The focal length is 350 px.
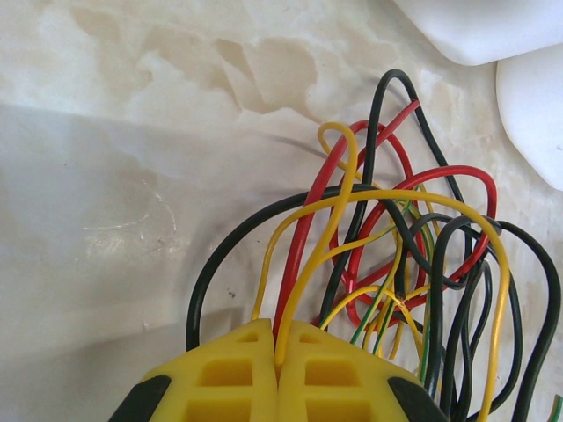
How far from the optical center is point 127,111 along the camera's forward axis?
0.085 metres

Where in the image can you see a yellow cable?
(327, 230)

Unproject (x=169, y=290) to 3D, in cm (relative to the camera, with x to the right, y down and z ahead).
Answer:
(-2.8, 2.0, 9.0)

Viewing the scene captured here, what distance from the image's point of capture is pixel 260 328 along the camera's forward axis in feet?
0.279

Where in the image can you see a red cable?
[299,255]

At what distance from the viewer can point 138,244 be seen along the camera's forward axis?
85mm

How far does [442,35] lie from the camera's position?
153 mm

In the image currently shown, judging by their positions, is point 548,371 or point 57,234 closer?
point 57,234

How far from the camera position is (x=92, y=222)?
79mm

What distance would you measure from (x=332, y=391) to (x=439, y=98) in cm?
16.3

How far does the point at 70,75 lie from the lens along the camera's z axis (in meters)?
0.078

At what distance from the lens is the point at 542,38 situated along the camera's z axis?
5.50 inches

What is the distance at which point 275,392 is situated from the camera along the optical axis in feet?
0.196

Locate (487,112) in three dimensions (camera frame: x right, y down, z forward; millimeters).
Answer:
(129, -62, 208)

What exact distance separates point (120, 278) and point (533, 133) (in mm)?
232

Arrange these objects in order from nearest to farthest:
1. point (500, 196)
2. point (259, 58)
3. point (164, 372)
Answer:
point (164, 372)
point (259, 58)
point (500, 196)

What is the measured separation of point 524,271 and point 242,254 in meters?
0.228

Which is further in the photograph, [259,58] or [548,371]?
[548,371]

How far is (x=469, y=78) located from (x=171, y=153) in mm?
183
